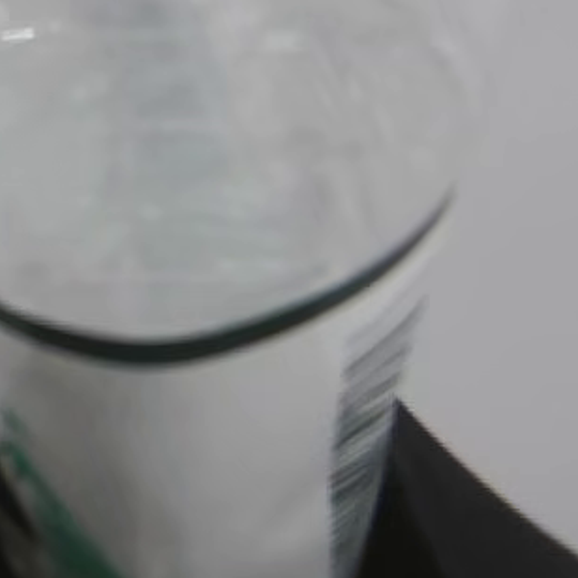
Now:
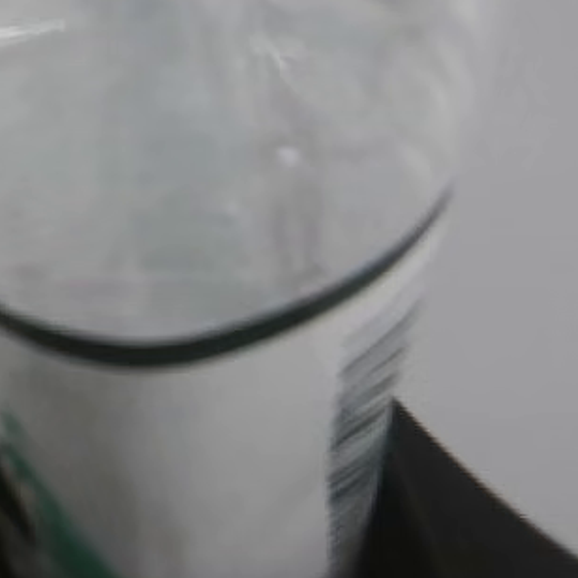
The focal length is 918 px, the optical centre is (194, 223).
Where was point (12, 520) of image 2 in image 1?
on the gripper
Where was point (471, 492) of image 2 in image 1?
on the gripper
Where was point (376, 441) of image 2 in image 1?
on the gripper
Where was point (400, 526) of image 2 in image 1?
on the gripper
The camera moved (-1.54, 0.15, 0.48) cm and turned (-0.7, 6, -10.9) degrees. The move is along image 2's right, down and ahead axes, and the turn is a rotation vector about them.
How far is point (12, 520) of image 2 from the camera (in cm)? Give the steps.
Match in image 1: it moves with the camera, so can't triangulate
Depth by eye ≈ 8.7 cm
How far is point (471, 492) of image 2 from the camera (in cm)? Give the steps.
Match in image 1: it moves with the camera, so can't triangulate
Depth by eye ≈ 8.6 cm
